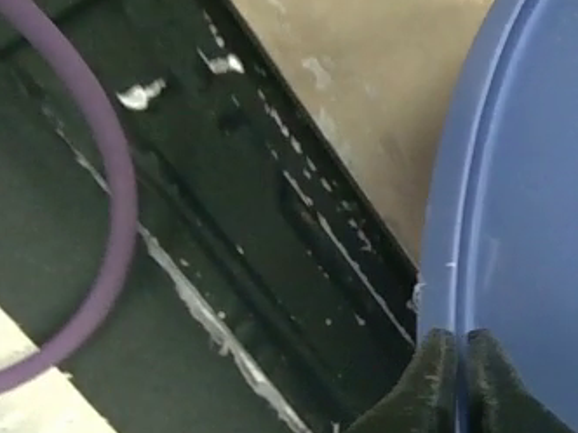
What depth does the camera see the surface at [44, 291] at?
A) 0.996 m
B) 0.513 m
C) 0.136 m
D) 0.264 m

D)

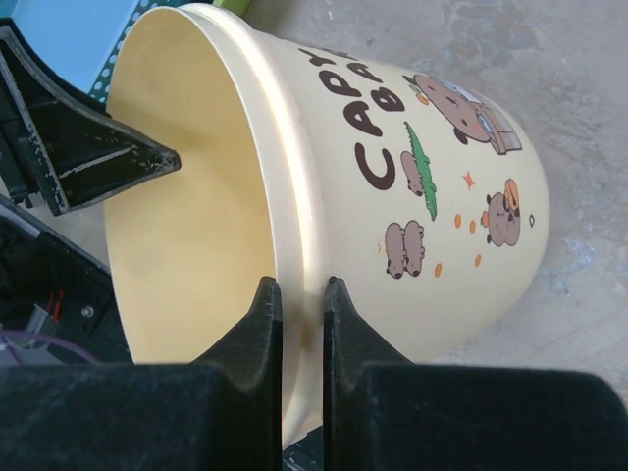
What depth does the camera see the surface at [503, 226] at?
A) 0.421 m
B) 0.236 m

B)

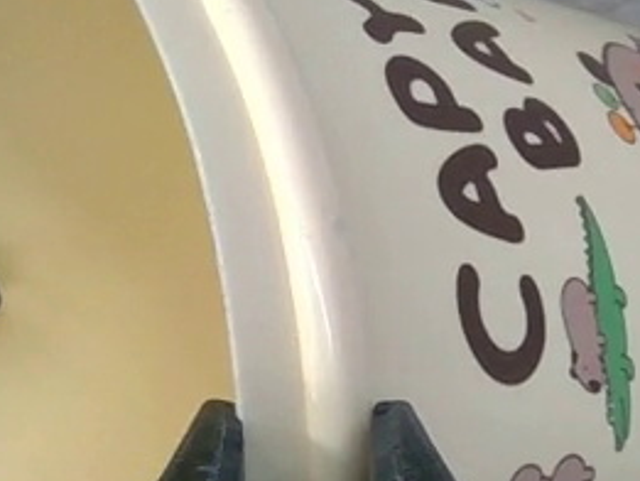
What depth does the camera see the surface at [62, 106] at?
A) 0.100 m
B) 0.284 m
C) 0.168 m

B)

